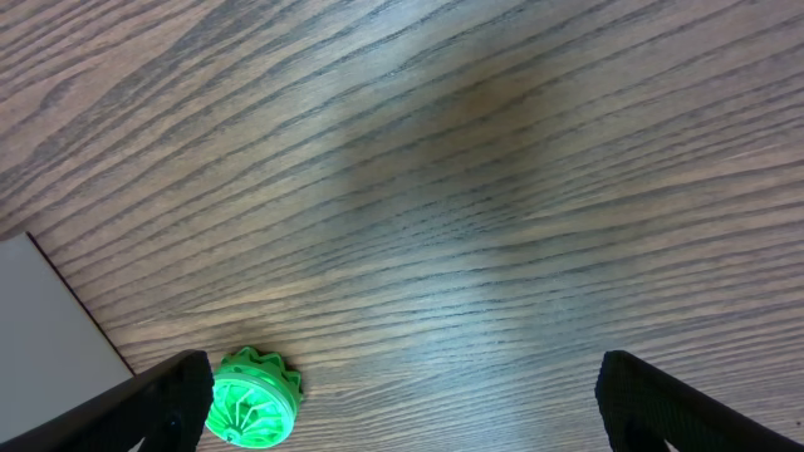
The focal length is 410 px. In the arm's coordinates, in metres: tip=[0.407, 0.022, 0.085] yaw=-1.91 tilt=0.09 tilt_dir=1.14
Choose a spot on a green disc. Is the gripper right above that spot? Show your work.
Green disc: pixel (258, 396)
Going straight down, the gripper lands at: (418, 219)
Error right in the image ≈ -0.077 m
Error up in the image ≈ -0.091 m
Image right, in the arm's axes = (cos(yaw), sin(yaw)) = (cos(-1.91), sin(-1.91)) = (-0.333, -0.943)
Image up, in the arm's axes = (-sin(yaw), cos(yaw)) = (0.943, -0.333)
Move = error right × image right + error up × image up = -0.077 × (-0.333, -0.943) + (-0.091) × (0.943, -0.333) = (-0.060, 0.103) m
Target = tip + move = (0.407, 0.022) + (-0.060, 0.103) = (0.347, 0.125) m
Length of the move = √((-0.060)² + 0.103²) = 0.119 m
Lined up (within 0.02 m)? 0.119 ≥ 0.02, so no
